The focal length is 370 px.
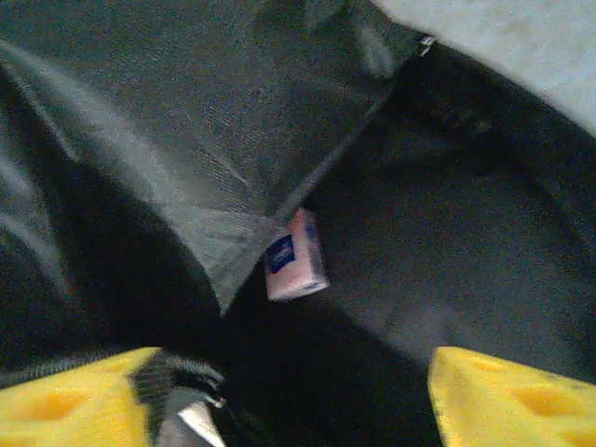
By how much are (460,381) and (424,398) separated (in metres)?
0.214

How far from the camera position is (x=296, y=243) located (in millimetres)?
326

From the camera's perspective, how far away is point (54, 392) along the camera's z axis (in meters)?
0.071

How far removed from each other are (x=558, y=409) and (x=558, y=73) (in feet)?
0.967

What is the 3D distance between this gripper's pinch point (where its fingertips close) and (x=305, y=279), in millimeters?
219

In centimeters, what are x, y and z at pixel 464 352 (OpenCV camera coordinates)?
(3.8, 2.9, 8.4)

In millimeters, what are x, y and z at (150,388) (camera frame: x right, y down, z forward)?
(-34, 37, 83)

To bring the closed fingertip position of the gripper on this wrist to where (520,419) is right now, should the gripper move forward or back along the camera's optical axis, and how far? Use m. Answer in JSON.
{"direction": "back", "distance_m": 0.035}

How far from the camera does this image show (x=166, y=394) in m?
0.093

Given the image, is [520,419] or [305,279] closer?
[520,419]

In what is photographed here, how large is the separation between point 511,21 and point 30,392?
38.4cm

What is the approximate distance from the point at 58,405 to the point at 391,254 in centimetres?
25.7

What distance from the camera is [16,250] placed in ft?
0.455

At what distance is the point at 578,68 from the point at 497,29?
0.075m

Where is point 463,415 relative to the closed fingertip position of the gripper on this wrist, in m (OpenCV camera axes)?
(0.034, 0.004, -0.018)

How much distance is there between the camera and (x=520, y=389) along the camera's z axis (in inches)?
2.73

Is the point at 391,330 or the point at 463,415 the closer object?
the point at 463,415

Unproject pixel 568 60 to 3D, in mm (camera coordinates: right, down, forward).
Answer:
(202, -125, 271)

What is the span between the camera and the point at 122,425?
0.071 metres

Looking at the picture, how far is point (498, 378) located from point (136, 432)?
0.075 meters

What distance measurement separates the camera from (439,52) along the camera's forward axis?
0.239 metres

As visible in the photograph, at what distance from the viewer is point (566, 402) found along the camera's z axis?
6.7cm

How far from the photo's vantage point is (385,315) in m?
0.292
